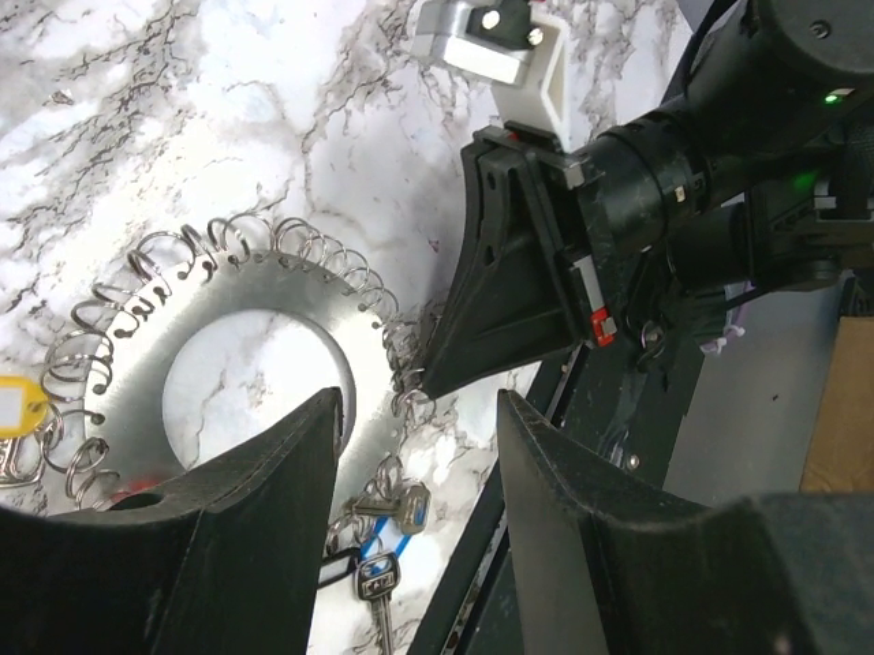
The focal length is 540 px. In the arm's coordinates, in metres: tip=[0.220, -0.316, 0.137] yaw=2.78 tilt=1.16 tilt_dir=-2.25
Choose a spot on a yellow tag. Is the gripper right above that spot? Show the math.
Yellow tag: at (22, 399)
Spot straight below the gripper: (273, 414)
Offset right in the picture: about -0.092 m
Offset up in the picture: about 0.004 m
Picture right, in the arm's axes = (cos(yaw), sin(yaw)) = (cos(2.78), sin(2.78)) = (-0.935, 0.354)
Picture up, in the arm's axes = (-sin(yaw), cos(yaw)) = (-0.354, -0.935)
Move = offset right * picture right + offset up * picture up = -0.092 * (-0.935, 0.354) + 0.004 * (-0.354, -0.935) = (0.085, -0.036) m
Target = tip + move = (0.220, -0.316) + (0.085, -0.036) = (0.305, -0.352) m
Distance to move = sqrt(0.085^2 + (-0.036)^2) = 0.092 m
Lined up (within 0.02 m)? 0.092 >= 0.02, so no
